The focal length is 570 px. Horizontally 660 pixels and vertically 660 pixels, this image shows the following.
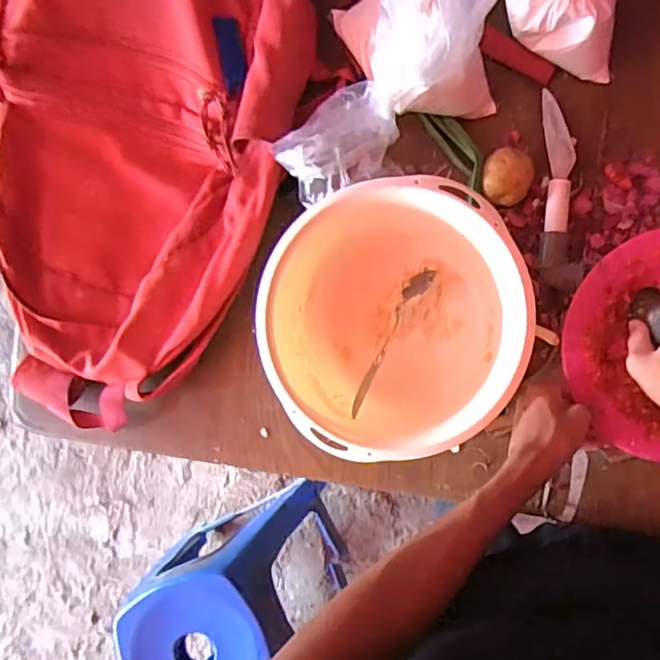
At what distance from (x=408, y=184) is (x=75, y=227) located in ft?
1.277

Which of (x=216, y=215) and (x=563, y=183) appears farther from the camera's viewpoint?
(x=216, y=215)

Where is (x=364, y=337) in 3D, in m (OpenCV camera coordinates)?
(0.042, 0.011, 0.631)

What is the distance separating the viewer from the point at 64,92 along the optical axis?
0.671 meters

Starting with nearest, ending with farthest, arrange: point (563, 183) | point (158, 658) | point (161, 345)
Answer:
point (563, 183)
point (161, 345)
point (158, 658)

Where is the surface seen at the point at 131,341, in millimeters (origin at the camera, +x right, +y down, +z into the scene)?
(-192, 16, 611)

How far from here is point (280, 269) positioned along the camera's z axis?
1.829 feet

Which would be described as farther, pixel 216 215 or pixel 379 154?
pixel 216 215

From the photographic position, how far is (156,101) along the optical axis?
2.186ft

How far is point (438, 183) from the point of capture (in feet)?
1.712

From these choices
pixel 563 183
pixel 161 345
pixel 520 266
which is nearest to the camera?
pixel 520 266

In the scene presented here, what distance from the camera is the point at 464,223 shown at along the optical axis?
519mm

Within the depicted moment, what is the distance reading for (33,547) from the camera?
1.551m

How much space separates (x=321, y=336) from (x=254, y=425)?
13.3cm

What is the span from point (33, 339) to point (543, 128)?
58.0 centimetres

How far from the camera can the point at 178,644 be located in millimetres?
937

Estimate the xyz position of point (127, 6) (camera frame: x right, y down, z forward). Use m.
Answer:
(-0.189, -0.311, 0.639)

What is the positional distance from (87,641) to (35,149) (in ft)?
4.335

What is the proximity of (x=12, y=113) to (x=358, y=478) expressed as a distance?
1.709 ft

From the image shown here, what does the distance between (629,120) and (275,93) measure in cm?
35.4

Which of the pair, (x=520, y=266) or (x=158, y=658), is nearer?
(x=520, y=266)

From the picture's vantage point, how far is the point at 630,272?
529 millimetres

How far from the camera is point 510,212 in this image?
59.1 cm
